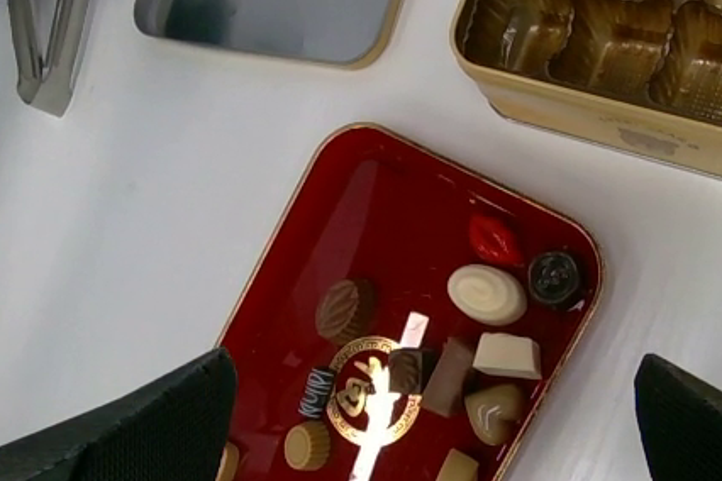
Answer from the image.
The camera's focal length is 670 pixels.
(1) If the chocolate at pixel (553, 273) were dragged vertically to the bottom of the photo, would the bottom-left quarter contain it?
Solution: no
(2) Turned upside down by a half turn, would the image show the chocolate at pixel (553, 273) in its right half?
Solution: no
